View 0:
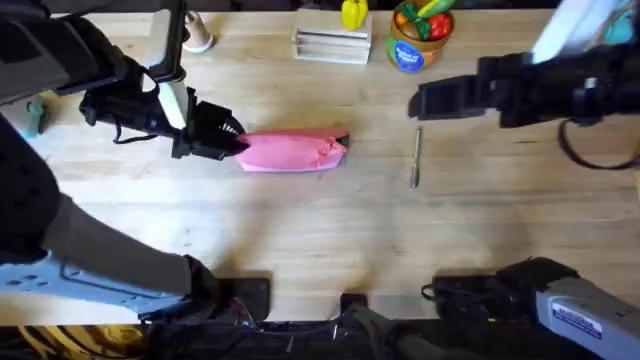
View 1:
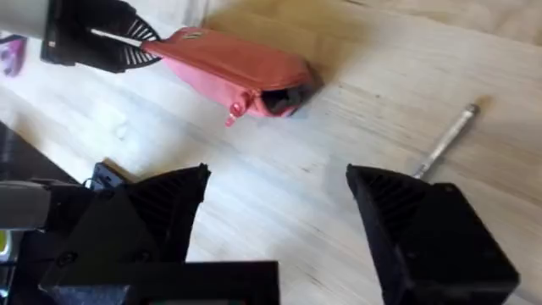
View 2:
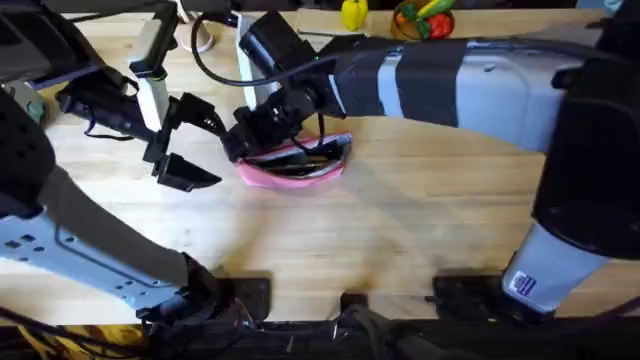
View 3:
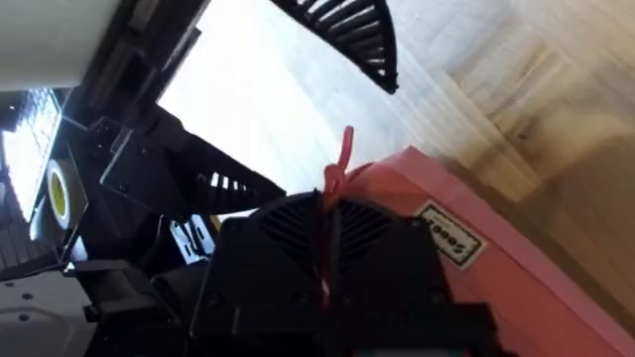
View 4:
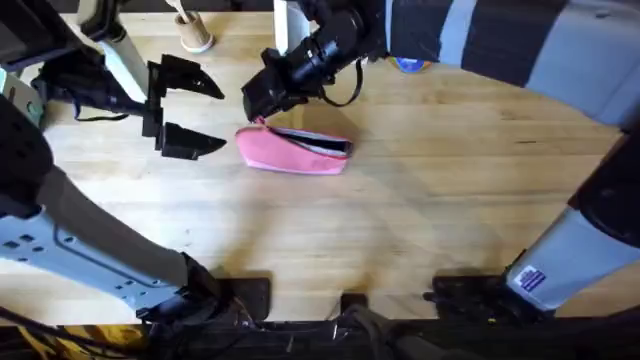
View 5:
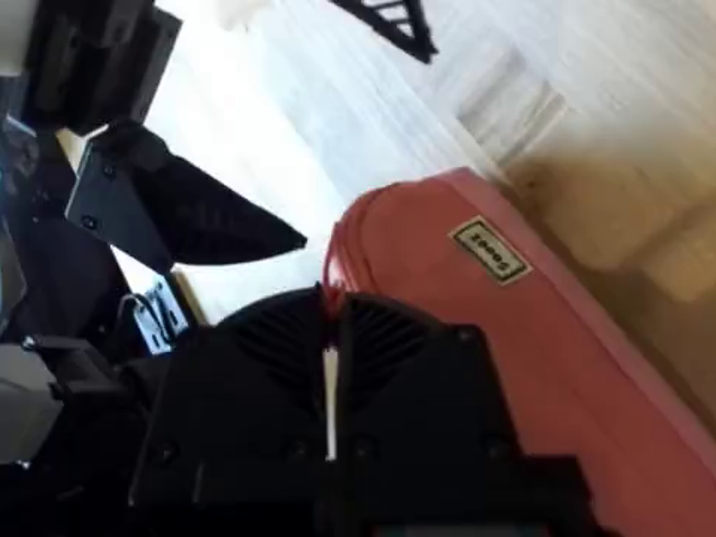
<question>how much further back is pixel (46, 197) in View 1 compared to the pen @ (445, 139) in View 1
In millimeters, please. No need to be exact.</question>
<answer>Around 87 mm.</answer>
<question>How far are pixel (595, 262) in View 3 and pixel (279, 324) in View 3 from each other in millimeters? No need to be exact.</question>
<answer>Around 177 mm.</answer>
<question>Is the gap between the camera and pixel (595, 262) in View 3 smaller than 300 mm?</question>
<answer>Yes.</answer>
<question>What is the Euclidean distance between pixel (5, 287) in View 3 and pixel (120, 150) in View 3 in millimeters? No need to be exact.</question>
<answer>Around 173 mm.</answer>
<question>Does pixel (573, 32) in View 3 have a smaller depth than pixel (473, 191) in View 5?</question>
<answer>Yes.</answer>
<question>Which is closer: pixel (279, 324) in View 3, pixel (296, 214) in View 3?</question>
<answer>Pixel (279, 324) in View 3.</answer>
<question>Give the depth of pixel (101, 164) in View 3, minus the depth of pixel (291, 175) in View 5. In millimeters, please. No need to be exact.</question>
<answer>186 mm.</answer>
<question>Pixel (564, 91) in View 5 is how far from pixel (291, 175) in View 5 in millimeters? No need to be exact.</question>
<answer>Around 193 mm.</answer>
